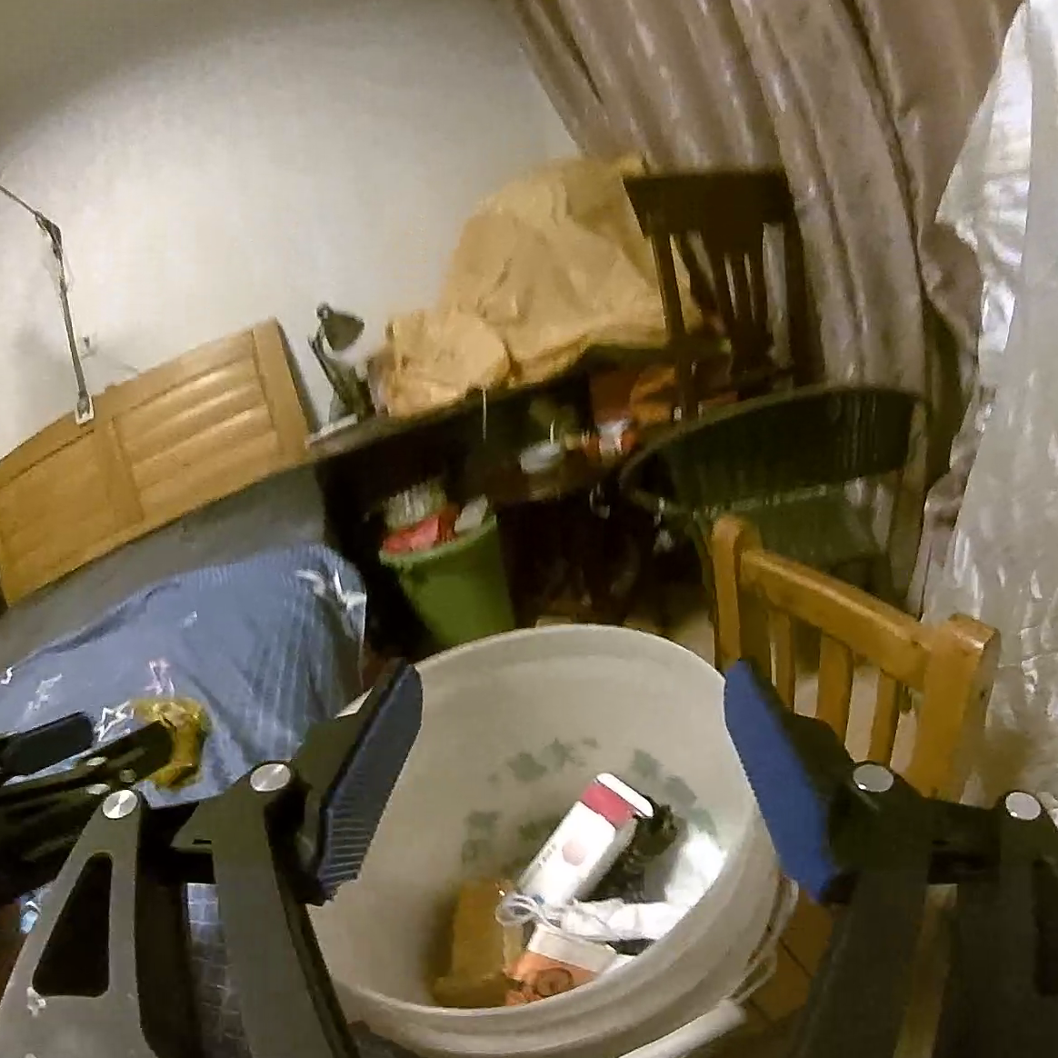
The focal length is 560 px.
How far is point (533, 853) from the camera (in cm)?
37.5
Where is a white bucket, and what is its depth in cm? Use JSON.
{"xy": [525, 715], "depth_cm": 36.0}
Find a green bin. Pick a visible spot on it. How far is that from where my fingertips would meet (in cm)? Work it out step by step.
Where the fingertips would meet: pixel (578, 674), depth ≈ 12.9 cm
Green bin: pixel (454, 583), depth ≈ 132.2 cm
Forward = object depth − fingertip depth = 132.2 − 12.9 = 119.3 cm
Right of the fingertips ≈ -28.8 cm
Down from the fingertips ≈ 11.6 cm
Straight-line distance = √(forward² + right² + down²) = √(119.3² + (-28.8)² + 11.6²) = 123.3 cm
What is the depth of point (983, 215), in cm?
45.5
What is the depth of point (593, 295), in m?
1.330
